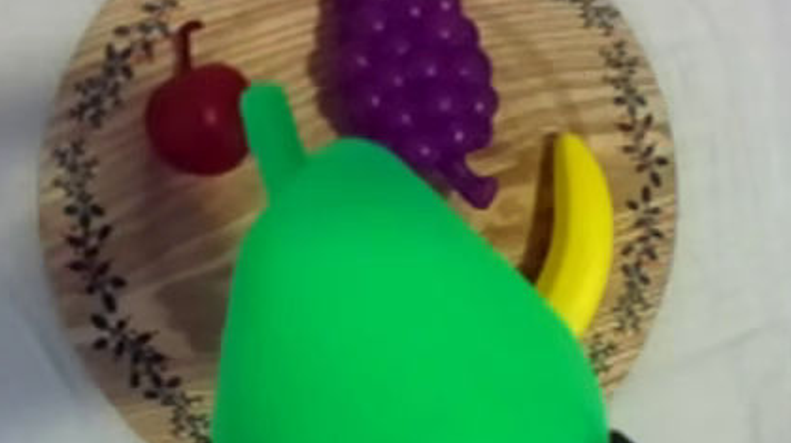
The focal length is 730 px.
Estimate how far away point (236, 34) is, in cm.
31.7
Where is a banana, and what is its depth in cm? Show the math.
Location: (571, 281)
Opposite edges: (554, 233), (612, 240)
Size in pixels = sqrt((612 - 554)**2 + (240 - 233)**2) = 58 px
Real size ~ 3.0 cm
Depth = focal length * real size / size in pixels = 730 * 3.0 / 58 = 37.8 cm
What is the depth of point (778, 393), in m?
0.449
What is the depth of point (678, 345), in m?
0.422
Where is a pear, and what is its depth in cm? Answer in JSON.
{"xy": [412, 438], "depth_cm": 10.6}
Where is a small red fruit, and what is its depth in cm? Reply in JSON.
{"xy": [193, 108], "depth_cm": 28.9}
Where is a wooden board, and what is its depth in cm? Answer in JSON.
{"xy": [144, 225], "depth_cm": 33.4}
